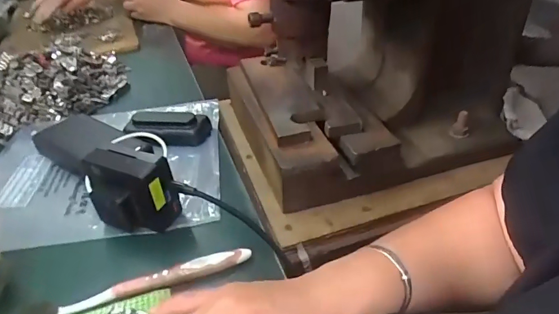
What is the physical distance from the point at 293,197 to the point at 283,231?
3.6cm

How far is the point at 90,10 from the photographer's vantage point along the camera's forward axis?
96.1 cm

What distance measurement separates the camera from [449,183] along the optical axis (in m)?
0.43

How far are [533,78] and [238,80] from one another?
1.223ft

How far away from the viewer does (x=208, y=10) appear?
872mm

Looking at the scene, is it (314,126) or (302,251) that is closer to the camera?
(302,251)

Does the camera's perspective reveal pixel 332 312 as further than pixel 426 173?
No

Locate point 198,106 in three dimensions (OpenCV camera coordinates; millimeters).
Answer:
(-113, -70, 562)

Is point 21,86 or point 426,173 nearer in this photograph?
point 426,173

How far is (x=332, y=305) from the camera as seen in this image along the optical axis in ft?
0.84

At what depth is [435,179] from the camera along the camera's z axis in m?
0.44

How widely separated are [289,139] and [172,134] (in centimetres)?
18.4

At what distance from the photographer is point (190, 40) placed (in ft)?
3.40

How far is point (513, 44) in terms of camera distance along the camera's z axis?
450mm

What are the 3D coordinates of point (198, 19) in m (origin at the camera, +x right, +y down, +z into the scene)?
(-0.185, -0.313, 0.912)

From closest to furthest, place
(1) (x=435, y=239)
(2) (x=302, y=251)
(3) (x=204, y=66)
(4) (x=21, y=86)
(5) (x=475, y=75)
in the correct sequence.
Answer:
(1) (x=435, y=239) → (2) (x=302, y=251) → (5) (x=475, y=75) → (4) (x=21, y=86) → (3) (x=204, y=66)

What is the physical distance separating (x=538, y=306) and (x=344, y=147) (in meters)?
0.23

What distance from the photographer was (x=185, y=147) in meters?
0.50

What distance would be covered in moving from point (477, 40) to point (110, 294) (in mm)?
440

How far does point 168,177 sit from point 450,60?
334 millimetres

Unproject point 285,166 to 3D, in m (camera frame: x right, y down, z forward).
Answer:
(0.006, 0.008, 0.373)

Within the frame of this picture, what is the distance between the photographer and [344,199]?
1.365 ft

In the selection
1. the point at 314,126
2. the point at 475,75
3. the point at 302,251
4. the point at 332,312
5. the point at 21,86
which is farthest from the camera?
the point at 21,86
